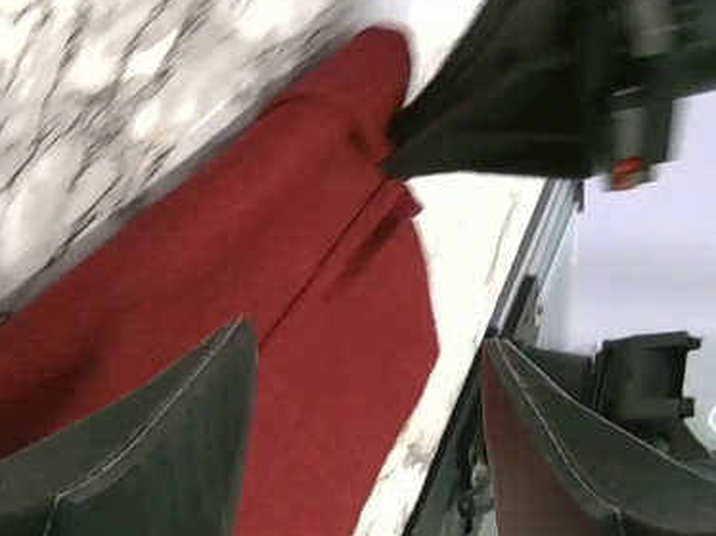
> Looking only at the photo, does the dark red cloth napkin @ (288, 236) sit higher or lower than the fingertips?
Higher.
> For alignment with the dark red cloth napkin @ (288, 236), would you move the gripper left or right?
Left.
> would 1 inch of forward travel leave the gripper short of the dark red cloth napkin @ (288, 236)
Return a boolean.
True
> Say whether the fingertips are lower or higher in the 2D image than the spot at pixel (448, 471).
Higher.
